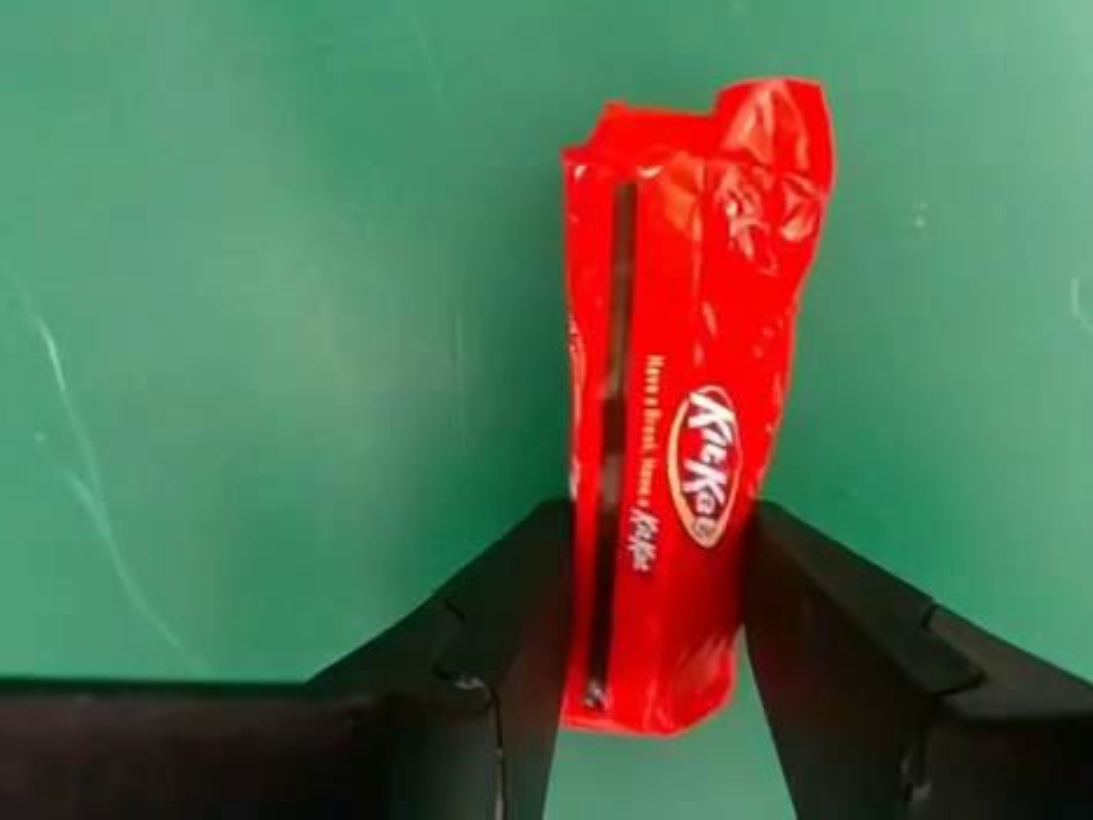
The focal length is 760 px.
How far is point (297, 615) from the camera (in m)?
0.111
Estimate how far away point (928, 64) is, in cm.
10.7
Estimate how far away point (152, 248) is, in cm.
10.6
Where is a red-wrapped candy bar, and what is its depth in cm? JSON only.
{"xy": [694, 190], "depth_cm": 8.3}
